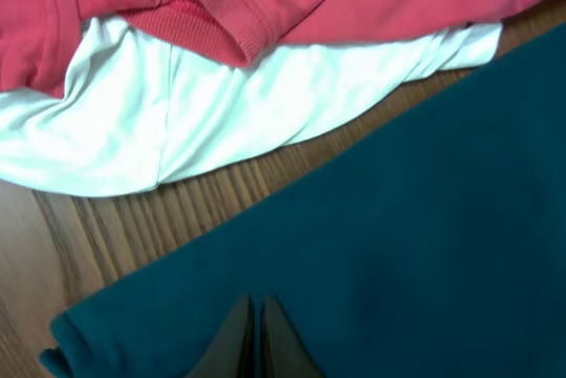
For the red garment at x=0, y=42, what's the left/right correction for the gripper?
1. 5 in left 2. 5 in right
1
How far forward of the tool tip is the red garment at x=0, y=42, along the tool axis?
1. 4 in 2. 7 in
1
